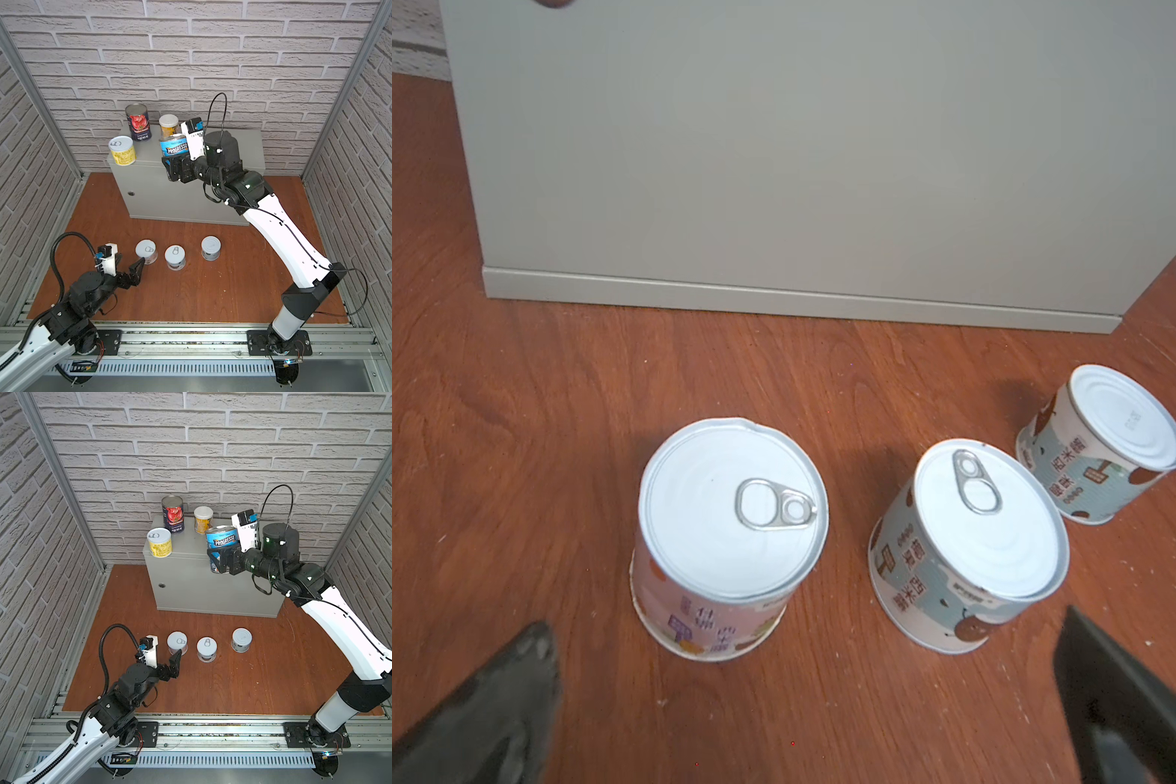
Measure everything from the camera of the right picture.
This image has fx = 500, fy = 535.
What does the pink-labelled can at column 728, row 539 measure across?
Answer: 7 cm.
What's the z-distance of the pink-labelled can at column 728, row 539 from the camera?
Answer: 19 cm.
